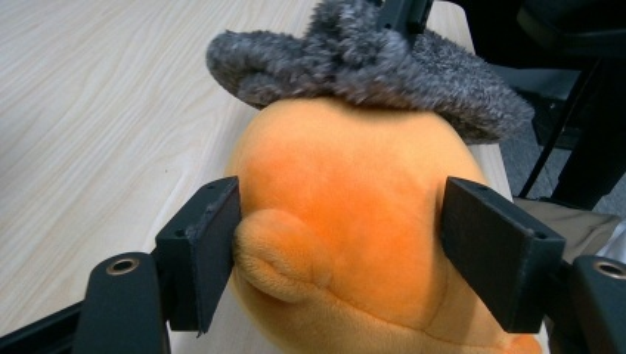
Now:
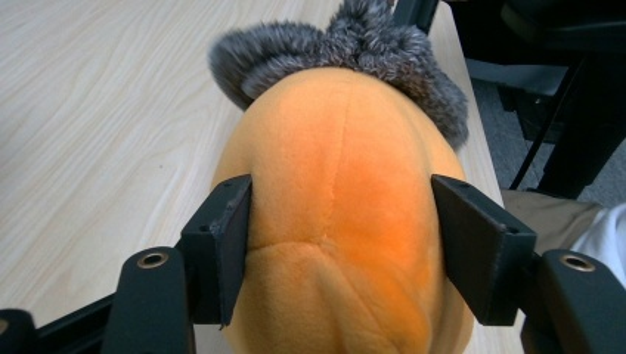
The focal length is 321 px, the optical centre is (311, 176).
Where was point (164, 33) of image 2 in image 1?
[174, 35]
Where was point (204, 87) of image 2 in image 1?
[212, 91]
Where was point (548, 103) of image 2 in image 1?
[563, 108]
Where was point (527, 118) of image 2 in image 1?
[541, 123]
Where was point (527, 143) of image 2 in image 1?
[540, 149]
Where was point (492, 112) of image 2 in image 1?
hidden
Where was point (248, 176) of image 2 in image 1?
moved
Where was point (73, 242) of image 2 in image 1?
[76, 246]
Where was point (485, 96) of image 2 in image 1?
hidden
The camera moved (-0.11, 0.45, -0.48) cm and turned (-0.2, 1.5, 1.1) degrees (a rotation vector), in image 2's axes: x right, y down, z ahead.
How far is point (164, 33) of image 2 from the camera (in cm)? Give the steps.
In image 1: (174, 35)
Lens distortion: small
With the camera's turn undone = (174, 35) rotated by (0.2, -1.5, -1.1) degrees = (161, 35)
Parallax in x = 161 - 164 = -3 px, too small to triangulate
Depth by eye ≈ 34.7 cm
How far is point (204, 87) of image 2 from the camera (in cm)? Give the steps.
In image 1: (212, 91)
Lens distortion: small
With the camera's turn undone = (212, 91) rotated by (0.2, -1.5, -1.1) degrees = (201, 91)
Parallax in y = 91 - 87 = 4 px, too small to triangulate
Depth by eye ≈ 28.7 cm
